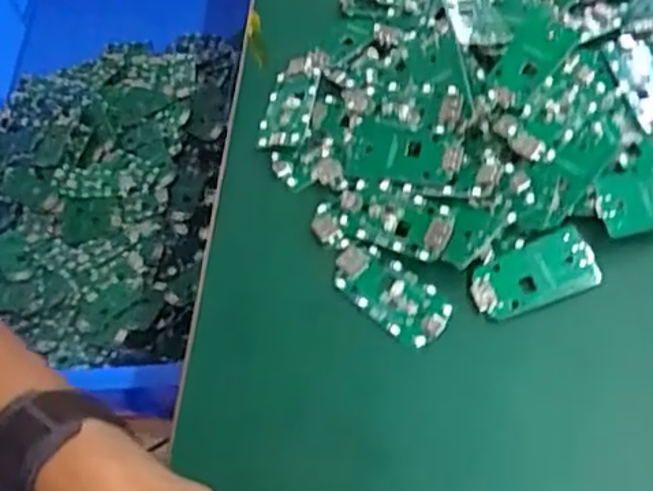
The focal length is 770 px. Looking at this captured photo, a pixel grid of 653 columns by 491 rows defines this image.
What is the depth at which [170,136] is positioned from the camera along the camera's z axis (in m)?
0.895

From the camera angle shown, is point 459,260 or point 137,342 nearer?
point 459,260

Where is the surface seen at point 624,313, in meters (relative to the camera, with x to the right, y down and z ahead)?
(0.146, 0.034, 0.367)

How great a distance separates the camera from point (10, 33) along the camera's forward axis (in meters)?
1.014

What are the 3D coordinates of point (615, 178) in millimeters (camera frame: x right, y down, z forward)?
(151, -35, 390)

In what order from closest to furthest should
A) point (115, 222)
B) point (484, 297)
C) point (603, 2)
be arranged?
point (484, 297) < point (603, 2) < point (115, 222)

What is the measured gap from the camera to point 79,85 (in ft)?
3.138

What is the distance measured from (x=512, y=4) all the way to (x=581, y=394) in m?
0.243

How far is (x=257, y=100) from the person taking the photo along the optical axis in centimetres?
46.6

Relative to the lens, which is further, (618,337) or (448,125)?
(448,125)

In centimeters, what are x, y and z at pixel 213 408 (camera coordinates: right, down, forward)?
(-5.5, 8.0, 39.8)

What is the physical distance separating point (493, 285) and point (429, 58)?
0.454ft

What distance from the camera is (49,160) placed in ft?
2.871

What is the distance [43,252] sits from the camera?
835 mm

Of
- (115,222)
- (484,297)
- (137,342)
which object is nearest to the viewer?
(484,297)

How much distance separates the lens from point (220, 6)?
3.829ft

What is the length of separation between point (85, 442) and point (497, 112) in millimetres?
255

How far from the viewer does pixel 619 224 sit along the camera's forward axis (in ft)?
1.239

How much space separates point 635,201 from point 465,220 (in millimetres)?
89

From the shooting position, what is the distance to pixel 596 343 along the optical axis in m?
0.366

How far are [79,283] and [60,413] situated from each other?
0.498m

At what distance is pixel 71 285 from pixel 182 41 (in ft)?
1.271
